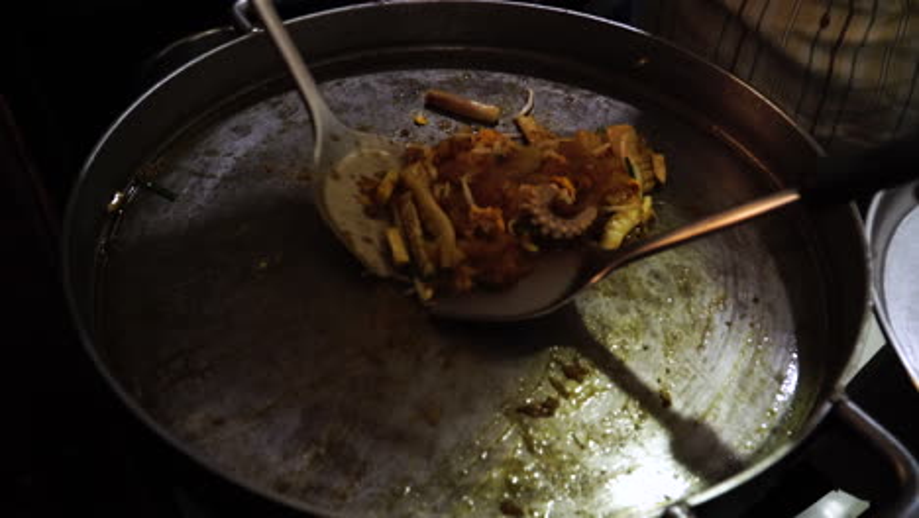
<question>which is nearer, the spot at column 489, row 85 or the octopus piece at column 550, row 218
Use a full sentence.</question>
<answer>Looking at the spot at column 489, row 85 and the octopus piece at column 550, row 218, what sits nearer the lens is the octopus piece at column 550, row 218.</answer>
<question>How far is the stir fry food from me, looking through this camera in cm? Round it. Use a full sentence.</question>
<answer>The stir fry food lies at roughly 72 cm from the camera.</answer>
<question>Which is the more faraway one, the spot at column 484, row 383 or the spot at column 454, row 42? Use a full sentence.</question>
<answer>Of the spot at column 484, row 383 and the spot at column 454, row 42, the camera is farther from the spot at column 454, row 42.</answer>
<question>200 cm — is the spoon handle at column 700, row 228 closer than that to the camera?</question>
<answer>yes</answer>
<question>Estimate, in the real 3D scene, the distance from the octopus piece at column 550, row 218 to the spoon handle at column 700, row 228. (Unit: cm) Round it. Use a full sentence.</question>
<answer>The distance from the octopus piece at column 550, row 218 to the spoon handle at column 700, row 228 is 10 cm.</answer>
